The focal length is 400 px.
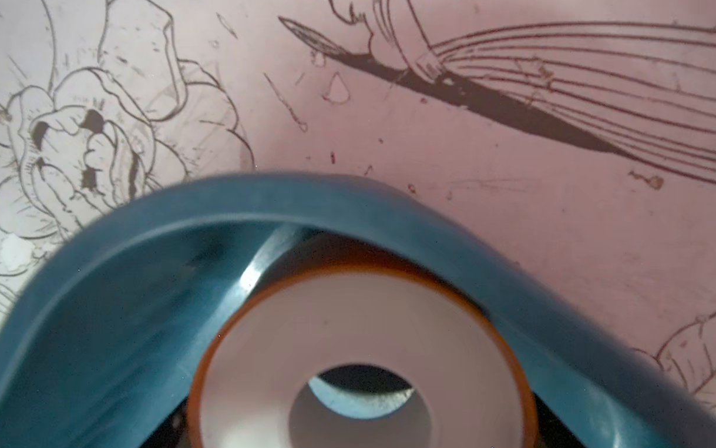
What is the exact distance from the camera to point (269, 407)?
0.079 meters

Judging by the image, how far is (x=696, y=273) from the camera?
11.2 cm

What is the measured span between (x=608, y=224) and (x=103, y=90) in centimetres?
15.2

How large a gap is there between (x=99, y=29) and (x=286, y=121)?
60 mm

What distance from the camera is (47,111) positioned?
12.0cm

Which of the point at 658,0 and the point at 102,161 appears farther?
the point at 102,161

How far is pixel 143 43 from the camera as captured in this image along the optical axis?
0.112m

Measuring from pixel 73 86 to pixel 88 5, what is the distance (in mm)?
23

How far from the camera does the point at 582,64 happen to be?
0.101m

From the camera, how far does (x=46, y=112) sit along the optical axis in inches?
4.73

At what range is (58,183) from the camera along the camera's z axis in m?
0.126

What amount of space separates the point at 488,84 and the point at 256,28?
66 millimetres

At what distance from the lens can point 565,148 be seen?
107 millimetres

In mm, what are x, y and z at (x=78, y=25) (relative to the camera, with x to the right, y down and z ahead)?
(-82, -54, 112)

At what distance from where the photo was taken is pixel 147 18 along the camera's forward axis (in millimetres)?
110

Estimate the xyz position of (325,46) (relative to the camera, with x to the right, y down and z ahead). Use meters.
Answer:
(-0.009, -0.046, 0.107)

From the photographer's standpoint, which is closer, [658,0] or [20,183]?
[658,0]

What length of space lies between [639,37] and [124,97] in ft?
0.471

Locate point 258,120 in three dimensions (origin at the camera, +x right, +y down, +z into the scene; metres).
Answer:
(-0.029, -0.028, 0.114)
